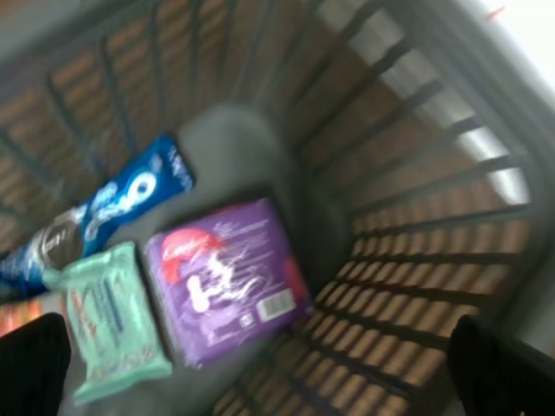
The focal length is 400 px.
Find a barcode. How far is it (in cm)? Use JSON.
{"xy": [273, 305], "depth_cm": 36.9}
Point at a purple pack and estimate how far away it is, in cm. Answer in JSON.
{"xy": [224, 273], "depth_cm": 36.0}
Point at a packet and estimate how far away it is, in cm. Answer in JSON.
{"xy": [153, 177], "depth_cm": 39.1}
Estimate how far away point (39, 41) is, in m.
0.183
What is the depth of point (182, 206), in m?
0.424
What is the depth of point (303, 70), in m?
0.362
